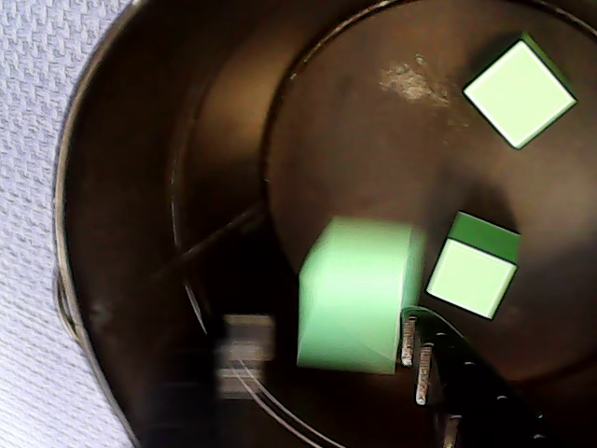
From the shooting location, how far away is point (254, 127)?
7.21 inches

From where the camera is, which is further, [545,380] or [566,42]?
[545,380]

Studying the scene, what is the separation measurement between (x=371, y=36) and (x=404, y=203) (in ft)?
0.21

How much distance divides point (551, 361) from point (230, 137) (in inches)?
6.31

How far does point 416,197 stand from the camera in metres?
0.19

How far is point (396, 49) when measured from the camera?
16.6cm

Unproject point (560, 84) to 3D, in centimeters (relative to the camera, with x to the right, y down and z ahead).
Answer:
(7.0, -4.2, 14.0)

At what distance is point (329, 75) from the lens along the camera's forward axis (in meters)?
0.18

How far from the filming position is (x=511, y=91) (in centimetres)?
14.8

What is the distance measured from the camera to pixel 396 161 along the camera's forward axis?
18.5 centimetres

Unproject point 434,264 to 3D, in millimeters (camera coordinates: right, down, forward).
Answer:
(35, 16, 180)

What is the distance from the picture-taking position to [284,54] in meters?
0.17

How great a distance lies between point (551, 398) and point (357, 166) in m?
0.13

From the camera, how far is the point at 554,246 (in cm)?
17.6

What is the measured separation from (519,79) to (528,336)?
0.11 m

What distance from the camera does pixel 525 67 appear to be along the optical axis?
14.2 cm

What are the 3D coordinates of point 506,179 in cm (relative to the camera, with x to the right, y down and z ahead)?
(6.0, -1.5, 17.3)
